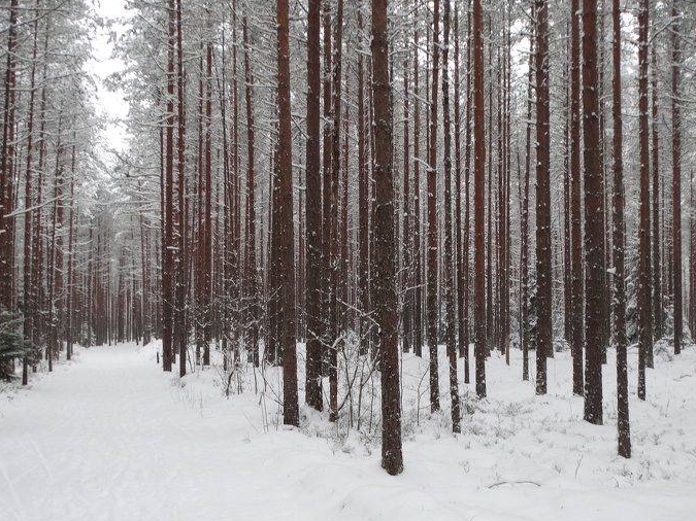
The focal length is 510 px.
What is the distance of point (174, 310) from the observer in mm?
18127

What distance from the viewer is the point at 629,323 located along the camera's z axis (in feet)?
72.1

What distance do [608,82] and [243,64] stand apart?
43.3 feet

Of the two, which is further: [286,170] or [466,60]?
[466,60]

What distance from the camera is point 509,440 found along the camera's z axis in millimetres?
8546

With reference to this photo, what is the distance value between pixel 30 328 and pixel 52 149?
9.29 metres

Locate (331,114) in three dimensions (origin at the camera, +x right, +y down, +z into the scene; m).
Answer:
(-0.36, -3.36, 11.88)

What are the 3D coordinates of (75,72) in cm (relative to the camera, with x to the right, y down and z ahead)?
(-855, -592, 1668)

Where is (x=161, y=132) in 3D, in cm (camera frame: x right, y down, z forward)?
(-763, -526, 2151)

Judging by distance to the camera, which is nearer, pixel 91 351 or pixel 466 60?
pixel 466 60

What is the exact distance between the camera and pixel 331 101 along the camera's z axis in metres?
12.2

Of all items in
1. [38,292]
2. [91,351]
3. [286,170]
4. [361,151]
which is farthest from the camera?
[91,351]

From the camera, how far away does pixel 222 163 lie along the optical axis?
26.4 metres

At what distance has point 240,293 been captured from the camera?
17.2m

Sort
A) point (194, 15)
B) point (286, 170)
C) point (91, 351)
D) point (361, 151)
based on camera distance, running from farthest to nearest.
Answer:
point (91, 351)
point (194, 15)
point (361, 151)
point (286, 170)

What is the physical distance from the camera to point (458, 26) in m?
13.9

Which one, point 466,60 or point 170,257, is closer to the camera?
point 466,60

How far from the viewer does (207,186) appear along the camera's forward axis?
17.9 metres

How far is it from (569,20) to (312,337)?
41.4ft

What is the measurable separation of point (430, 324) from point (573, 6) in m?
7.82

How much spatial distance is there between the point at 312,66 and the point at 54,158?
23.9 metres

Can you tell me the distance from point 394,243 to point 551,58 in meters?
12.2

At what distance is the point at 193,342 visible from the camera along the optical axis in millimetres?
24648
